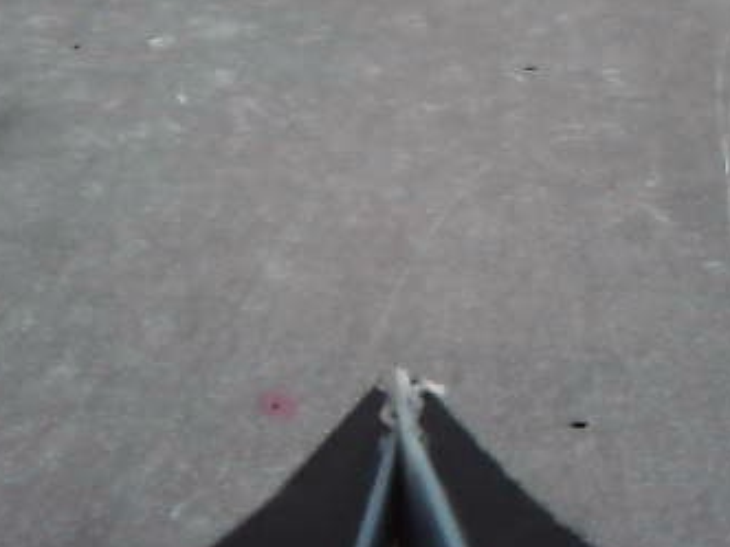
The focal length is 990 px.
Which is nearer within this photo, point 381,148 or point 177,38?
point 381,148

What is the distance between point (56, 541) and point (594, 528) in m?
0.139

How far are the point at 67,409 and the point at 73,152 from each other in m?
0.149

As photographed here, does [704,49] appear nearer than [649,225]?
No

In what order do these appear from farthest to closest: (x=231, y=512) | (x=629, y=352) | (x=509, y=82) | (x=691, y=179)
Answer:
(x=509, y=82)
(x=691, y=179)
(x=629, y=352)
(x=231, y=512)

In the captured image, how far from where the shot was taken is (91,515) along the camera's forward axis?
10.47 inches

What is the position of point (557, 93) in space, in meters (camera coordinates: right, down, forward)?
(0.092, -0.086, 0.464)

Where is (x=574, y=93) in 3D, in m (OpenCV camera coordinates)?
(0.100, -0.086, 0.465)

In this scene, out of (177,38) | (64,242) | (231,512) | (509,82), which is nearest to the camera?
(231,512)

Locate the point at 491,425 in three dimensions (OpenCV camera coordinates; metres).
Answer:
(0.037, 0.045, 0.293)

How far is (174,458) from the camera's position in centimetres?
28.2

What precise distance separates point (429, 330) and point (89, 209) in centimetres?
14.2

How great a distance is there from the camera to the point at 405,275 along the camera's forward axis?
13.73 inches

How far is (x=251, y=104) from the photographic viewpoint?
44.7 centimetres

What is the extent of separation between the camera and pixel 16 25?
509mm

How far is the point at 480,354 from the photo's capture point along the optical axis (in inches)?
12.46

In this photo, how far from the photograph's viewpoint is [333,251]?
1.181 ft

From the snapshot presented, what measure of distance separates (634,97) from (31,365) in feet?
0.972

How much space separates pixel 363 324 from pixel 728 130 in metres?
0.213

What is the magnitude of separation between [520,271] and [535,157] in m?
0.083

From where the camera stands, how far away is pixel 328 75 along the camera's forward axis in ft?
1.548

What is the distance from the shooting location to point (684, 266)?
1.167 feet

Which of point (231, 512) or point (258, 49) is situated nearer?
point (231, 512)
